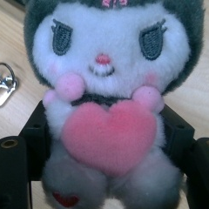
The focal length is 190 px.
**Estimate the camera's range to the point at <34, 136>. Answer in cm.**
Its depth is about 7.2 centimetres.

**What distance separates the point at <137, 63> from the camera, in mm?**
75 millimetres or so.

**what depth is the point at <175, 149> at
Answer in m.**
Approximately 0.080 metres.

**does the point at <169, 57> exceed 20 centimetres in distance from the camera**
No.

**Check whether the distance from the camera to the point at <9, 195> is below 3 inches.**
Yes.

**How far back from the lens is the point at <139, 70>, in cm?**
7.6 centimetres, roughly.

